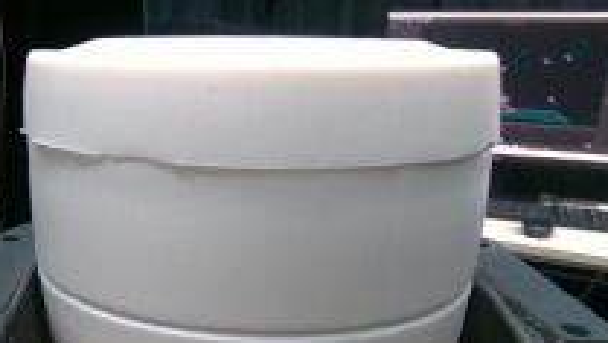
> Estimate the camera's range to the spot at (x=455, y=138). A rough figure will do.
roughly 7 centimetres
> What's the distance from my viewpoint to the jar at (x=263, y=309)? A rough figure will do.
roughly 6 centimetres
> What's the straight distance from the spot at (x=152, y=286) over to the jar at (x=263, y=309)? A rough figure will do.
roughly 1 centimetre
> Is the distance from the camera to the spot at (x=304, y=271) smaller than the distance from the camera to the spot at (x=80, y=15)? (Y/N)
Y
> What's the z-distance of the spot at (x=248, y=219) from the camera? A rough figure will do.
roughly 6 centimetres
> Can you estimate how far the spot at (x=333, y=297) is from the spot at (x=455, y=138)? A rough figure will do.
roughly 2 centimetres
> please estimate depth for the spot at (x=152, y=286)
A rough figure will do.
roughly 6 centimetres
